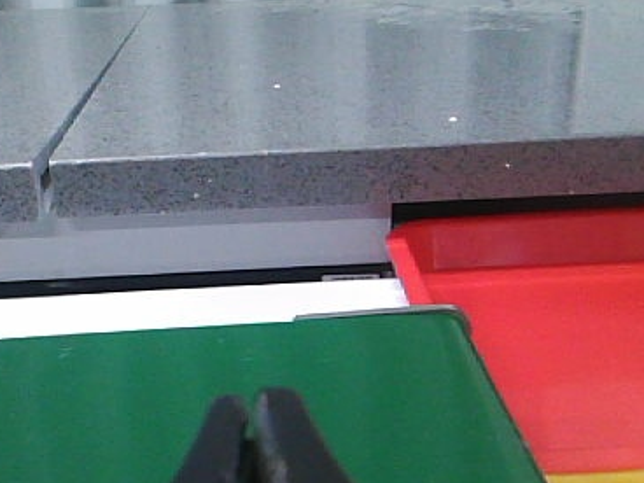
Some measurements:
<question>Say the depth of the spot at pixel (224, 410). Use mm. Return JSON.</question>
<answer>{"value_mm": 106}</answer>
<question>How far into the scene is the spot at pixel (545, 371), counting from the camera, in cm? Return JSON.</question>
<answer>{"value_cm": 47.8}</answer>
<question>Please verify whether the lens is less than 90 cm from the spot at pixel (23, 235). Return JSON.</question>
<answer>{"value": true}</answer>
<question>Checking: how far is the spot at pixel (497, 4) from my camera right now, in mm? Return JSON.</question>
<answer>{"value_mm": 983}</answer>
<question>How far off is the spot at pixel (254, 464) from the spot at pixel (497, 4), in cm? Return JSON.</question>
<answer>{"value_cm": 95.8}</answer>
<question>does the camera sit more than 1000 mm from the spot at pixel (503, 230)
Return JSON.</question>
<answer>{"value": false}</answer>
